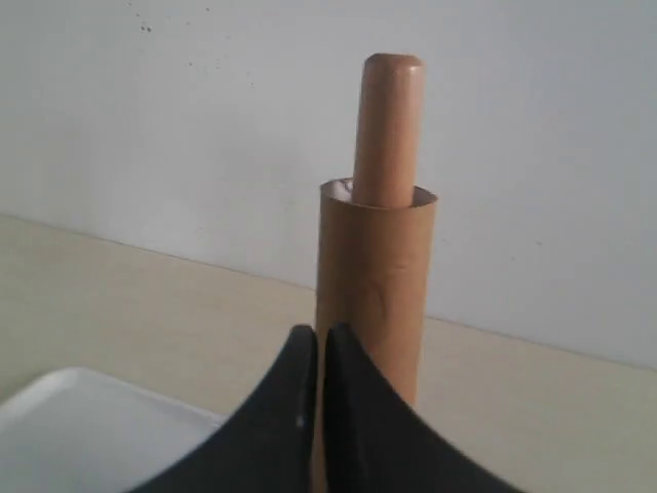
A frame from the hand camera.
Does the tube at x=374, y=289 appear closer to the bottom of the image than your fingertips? No.
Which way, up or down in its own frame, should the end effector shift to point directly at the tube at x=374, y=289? It's down.
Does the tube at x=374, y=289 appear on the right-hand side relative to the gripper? yes
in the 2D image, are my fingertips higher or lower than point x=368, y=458 The fingertips are higher in the 2D image.
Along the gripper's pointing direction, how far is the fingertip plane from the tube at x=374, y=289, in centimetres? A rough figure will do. Around 8 centimetres forward.
